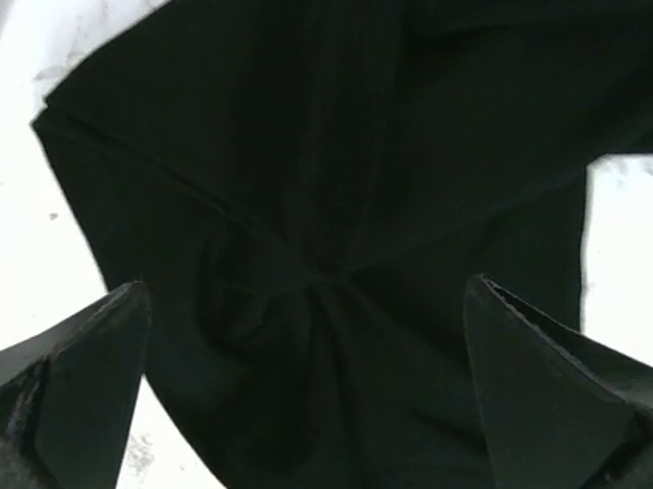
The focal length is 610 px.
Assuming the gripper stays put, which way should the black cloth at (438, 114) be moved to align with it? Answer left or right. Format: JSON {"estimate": "left"}
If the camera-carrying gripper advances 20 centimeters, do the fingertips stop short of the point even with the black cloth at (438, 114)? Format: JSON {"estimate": false}
